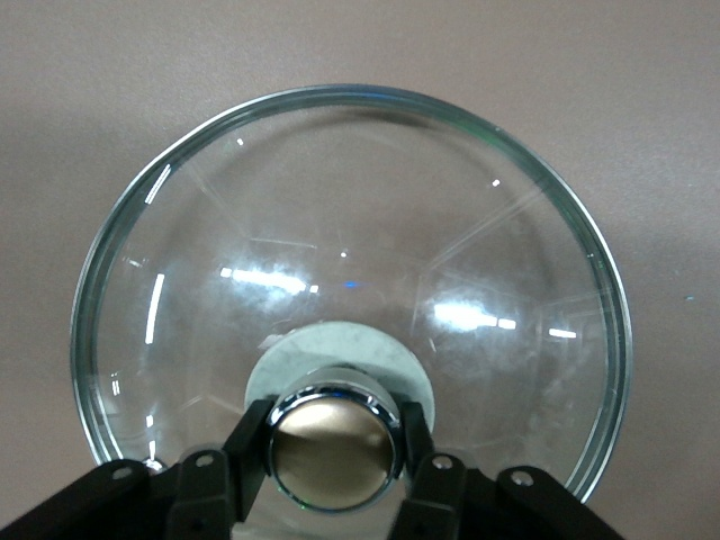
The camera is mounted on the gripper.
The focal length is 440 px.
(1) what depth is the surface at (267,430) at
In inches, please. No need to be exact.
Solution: ~6 inches
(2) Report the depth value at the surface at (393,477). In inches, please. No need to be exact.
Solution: ~6 inches
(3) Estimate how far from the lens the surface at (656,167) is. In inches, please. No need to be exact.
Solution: ~8 inches
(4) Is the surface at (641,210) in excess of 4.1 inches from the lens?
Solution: yep
